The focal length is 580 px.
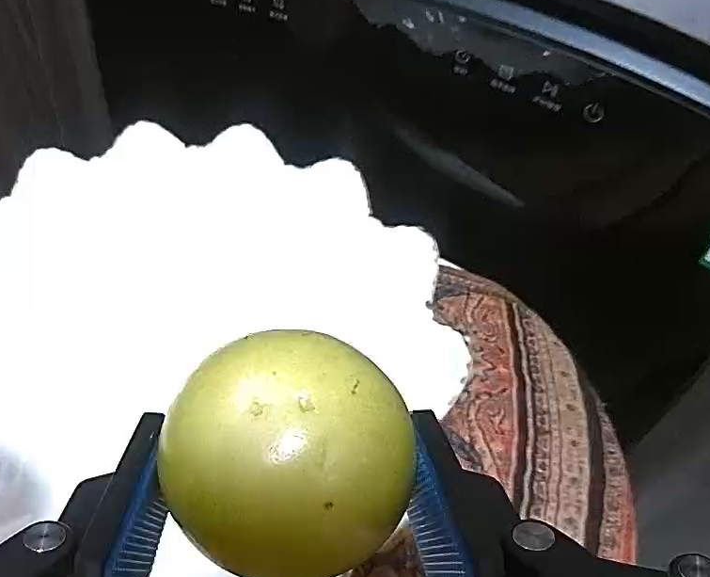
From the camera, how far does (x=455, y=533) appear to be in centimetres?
8.0

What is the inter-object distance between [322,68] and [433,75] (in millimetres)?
85

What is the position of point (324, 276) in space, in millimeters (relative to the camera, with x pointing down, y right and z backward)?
(-6, -16, -303)

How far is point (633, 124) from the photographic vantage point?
0.949 ft

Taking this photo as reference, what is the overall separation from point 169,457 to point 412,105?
12.51 inches

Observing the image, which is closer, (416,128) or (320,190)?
(320,190)

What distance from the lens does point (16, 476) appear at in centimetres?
23.6

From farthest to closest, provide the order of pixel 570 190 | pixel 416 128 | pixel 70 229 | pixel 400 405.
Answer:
pixel 416 128
pixel 570 190
pixel 70 229
pixel 400 405

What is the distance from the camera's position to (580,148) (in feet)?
1.046

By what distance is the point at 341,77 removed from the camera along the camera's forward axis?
37.9cm

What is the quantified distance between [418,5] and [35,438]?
32.0cm

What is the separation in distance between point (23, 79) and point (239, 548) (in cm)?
56.1

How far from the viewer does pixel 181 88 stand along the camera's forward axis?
470mm

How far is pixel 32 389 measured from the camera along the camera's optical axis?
27.2 centimetres

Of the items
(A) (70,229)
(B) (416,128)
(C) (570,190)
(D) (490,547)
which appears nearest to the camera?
(D) (490,547)

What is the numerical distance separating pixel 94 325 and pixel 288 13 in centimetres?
24.1

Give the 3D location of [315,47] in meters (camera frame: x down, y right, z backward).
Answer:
(-0.164, -0.024, -0.374)

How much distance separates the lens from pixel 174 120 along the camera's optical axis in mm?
505

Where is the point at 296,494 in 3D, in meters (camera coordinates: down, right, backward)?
(0.032, -0.008, -0.086)

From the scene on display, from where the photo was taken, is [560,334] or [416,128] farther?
[560,334]

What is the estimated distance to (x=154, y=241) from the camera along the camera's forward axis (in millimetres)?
309

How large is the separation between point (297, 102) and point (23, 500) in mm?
326
